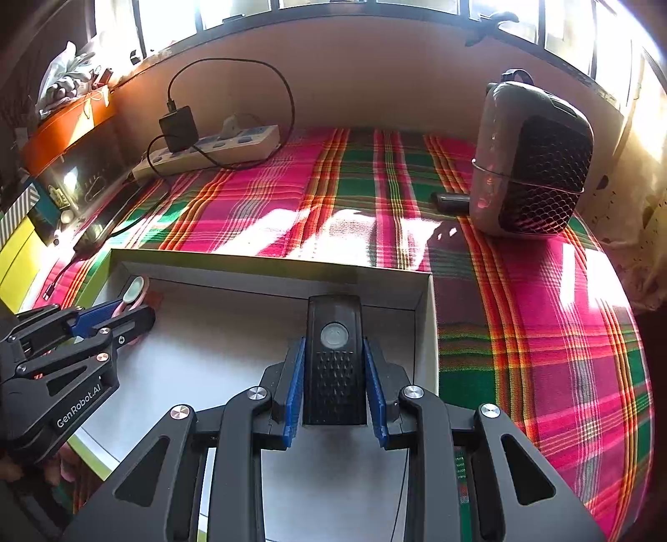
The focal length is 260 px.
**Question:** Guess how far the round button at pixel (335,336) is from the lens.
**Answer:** I'd estimate 11.6 cm.

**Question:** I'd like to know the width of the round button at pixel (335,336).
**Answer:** Approximately 1.3 cm.

